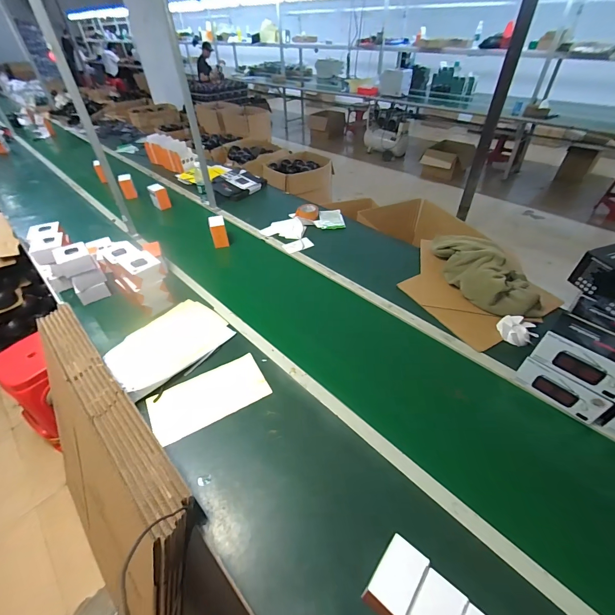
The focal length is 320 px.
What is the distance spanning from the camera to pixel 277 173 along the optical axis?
2.630 meters

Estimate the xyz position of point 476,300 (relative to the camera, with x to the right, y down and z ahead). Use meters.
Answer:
(0.580, -0.024, 1.084)

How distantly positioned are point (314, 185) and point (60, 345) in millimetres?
2146

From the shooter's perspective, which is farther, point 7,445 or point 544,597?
point 7,445

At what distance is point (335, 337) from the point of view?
125.5 cm

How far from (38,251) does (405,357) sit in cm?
141.2

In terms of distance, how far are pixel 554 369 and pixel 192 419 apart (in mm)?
1072

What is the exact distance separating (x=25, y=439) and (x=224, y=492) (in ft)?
4.568

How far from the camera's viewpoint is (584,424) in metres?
0.801

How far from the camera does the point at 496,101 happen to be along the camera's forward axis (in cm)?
211.0

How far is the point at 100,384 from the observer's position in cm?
81.7

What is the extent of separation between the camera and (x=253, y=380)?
937mm

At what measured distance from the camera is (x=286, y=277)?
1.370 m

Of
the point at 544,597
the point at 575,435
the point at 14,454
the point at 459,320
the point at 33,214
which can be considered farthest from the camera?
the point at 33,214

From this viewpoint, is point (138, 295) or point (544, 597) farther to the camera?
point (138, 295)

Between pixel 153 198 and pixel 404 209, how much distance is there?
1.474 m

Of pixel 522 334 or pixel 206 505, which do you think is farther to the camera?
pixel 522 334

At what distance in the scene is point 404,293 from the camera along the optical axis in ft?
3.805

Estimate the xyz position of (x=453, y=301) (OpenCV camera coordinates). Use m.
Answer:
(0.517, -0.020, 1.123)

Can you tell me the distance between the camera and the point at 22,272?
1.644 m

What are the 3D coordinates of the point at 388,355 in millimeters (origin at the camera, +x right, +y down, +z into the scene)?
(298, 178, 1166)

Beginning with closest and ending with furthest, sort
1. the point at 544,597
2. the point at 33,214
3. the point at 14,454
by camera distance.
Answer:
the point at 544,597 < the point at 14,454 < the point at 33,214

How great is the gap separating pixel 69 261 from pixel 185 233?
2.453ft
